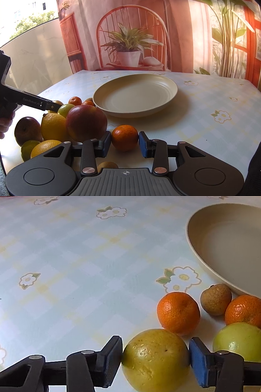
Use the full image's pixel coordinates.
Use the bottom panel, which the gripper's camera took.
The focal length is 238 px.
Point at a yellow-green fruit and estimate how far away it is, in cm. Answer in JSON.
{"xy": [155, 362], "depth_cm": 12.8}
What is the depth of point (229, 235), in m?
0.301
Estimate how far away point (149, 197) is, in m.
0.382
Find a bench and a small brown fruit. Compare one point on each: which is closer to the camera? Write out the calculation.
Bench: pixel (47, 260), depth: about 25.6 cm
Small brown fruit: pixel (215, 299), depth: about 20.0 cm
Compare the depths: 20.0 < 25.6
Answer: small brown fruit
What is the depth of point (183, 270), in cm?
25.6
